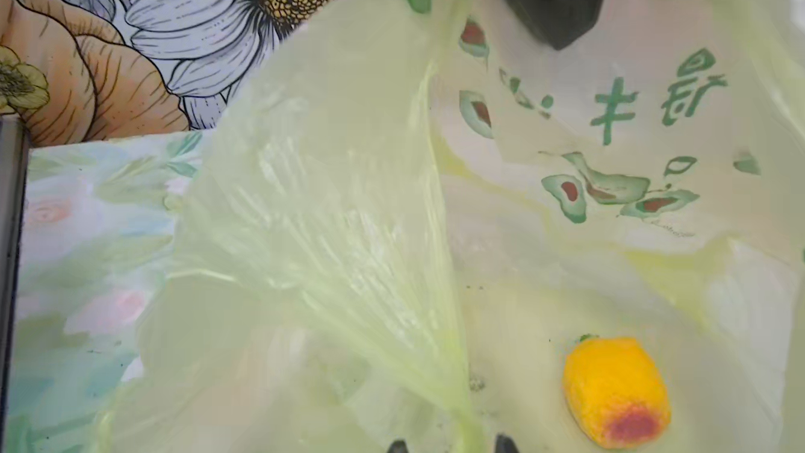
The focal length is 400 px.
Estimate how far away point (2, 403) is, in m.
0.223
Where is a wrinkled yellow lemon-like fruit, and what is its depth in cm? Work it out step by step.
Pixel: (613, 382)
Endpoints: (569, 407), (659, 375)
Size in pixels = sqrt((659 - 569)^2 + (407 - 375)^2) = 96 px
Actual size ≈ 5.9 cm
Distance from the camera = focal length * actual size / size in pixels = 400 * 5.9 / 96 = 24.6 cm
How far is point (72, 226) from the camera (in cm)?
31.5
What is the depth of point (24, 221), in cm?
31.1
